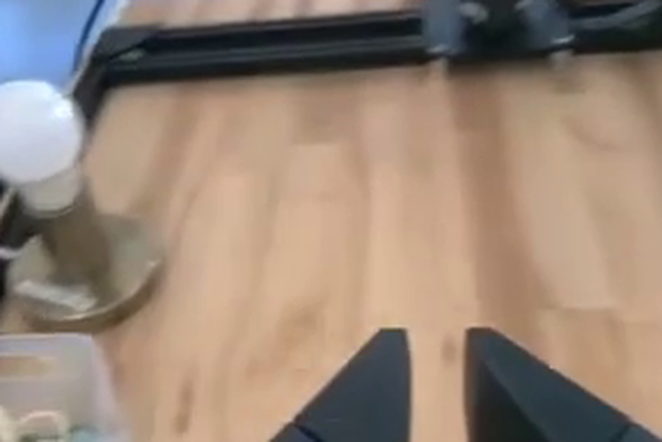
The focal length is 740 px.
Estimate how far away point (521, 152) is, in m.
0.571
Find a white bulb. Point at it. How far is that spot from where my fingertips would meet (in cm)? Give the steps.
Where the fingertips would meet: at (440, 368), depth ≈ 11.0 cm
White bulb: at (28, 129), depth ≈ 40.5 cm
Ahead = object depth - fingertip depth = 40.5 - 11.0 = 29.5 cm
Right of the fingertips ≈ -19.8 cm
Down from the fingertips ≈ -7.9 cm
Total distance = √(ahead² + right² + down²) = √(29.5² + (-19.8)² + (-7.9)²) = 36.4 cm
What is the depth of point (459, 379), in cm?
42.7
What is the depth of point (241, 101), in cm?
65.8
